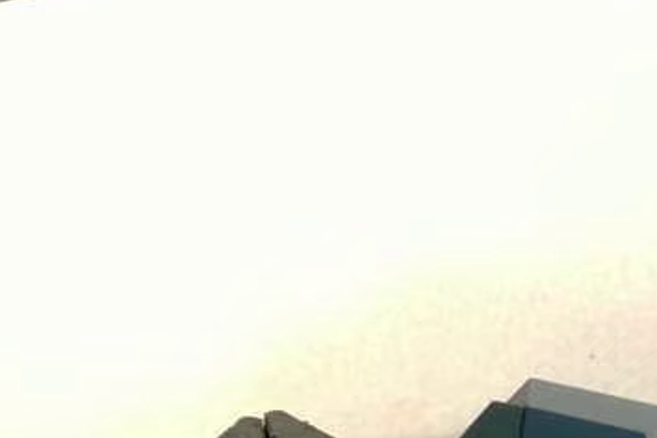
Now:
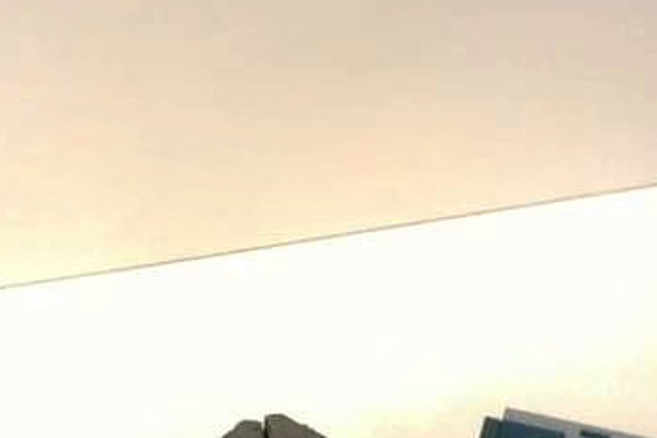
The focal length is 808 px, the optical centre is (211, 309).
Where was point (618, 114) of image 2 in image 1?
out of view
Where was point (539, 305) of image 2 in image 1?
[529, 103]
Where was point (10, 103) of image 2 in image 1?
out of view
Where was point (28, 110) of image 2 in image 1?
out of view
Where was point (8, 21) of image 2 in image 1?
out of view
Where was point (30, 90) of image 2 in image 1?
out of view
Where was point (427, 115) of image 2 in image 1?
out of view
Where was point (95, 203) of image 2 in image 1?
out of view
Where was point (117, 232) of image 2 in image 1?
out of view
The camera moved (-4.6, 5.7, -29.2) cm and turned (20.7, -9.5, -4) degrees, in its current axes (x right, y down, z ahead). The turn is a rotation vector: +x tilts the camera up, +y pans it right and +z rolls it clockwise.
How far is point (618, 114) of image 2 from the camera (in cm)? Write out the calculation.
In image 1: out of view, so can't triangulate
Estimated depth ≈ 70.8 cm
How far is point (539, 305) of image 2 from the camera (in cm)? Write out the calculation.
In image 1: (529, 103)
Lens distortion: small
Without the rotation = (529, 103) rotated by (-20.7, 9.5, 4) degrees = (692, 424)
Disparity in x = 692 − 539 = 153 px
Pixels from centre = 692 − 211 = 481 px
Depth = (focal length × move right − pixels from centre × move ahead) / disparity = (808 × (-4.6) − 481 × (-29.2)) / 153 = (-3716.8 − (-14045.2)) / 153 = 10328.4 / 153 = 67.5 cm
